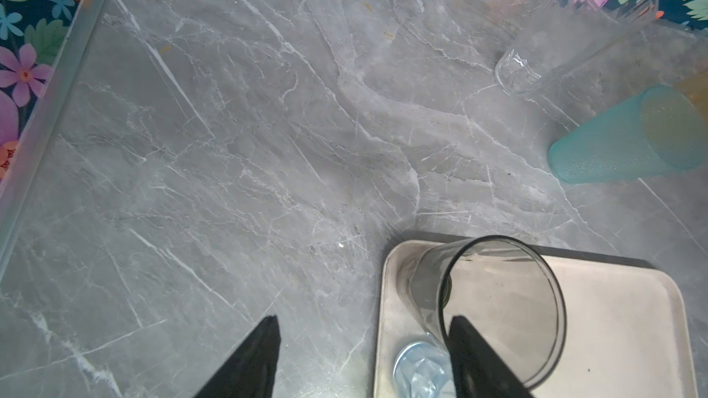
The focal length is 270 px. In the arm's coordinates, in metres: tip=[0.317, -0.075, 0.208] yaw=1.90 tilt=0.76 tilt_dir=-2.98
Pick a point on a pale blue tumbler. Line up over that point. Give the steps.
Pale blue tumbler: at (648, 138)
Spot straight below the gripper: (333, 287)
Offset right in the picture ≈ 0.275 m
Offset up in the picture ≈ 0.124 m
Picture right, in the arm's axes = (cos(yaw), sin(yaw)) = (cos(1.90), sin(1.90)) = (-0.323, 0.946)
Picture up, in the arm's axes = (-sin(yaw), cos(yaw)) = (-0.946, -0.323)
Move = offset right × picture right + offset up × picture up = 0.275 × (-0.323, 0.946) + 0.124 × (-0.946, -0.323) = (-0.206, 0.220) m
New position = tip + move = (0.317, -0.075) + (-0.206, 0.220) = (0.111, 0.145) m
Distance to move = √((-0.206)² + 0.220²) = 0.301 m
Already lined up (within 0.02 m)? 0.301 ≥ 0.02, so no
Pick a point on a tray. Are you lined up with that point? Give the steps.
Tray: at (625, 371)
Spot straight below the gripper: (333, 287)
Offset right in the picture ≈ 0.341 m
Offset up in the picture ≈ -0.092 m
Picture right, in the arm's axes = (cos(yaw), sin(yaw)) = (cos(1.90), sin(1.90)) = (-0.323, 0.946)
Picture up, in the arm's axes = (-sin(yaw), cos(yaw)) = (-0.946, -0.323)
Move = offset right × picture right + offset up × picture up = 0.341 × (-0.323, 0.946) + (-0.092) × (-0.946, -0.323) = (-0.023, 0.352) m
New position = tip + move = (0.317, -0.075) + (-0.023, 0.352) = (0.294, 0.277) m
Distance to move = √((-0.023)² + 0.352²) = 0.353 m
Lined up (within 0.02 m)? 0.353 ≥ 0.02, so no
